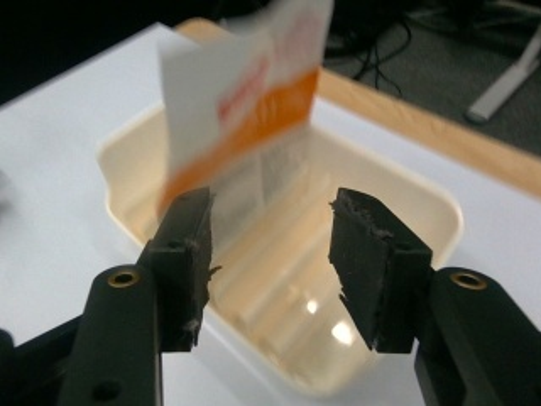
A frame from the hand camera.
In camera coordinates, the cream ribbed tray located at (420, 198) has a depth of 256 mm.
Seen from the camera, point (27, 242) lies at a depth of 324 mm.
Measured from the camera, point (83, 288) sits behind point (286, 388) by 43 mm.
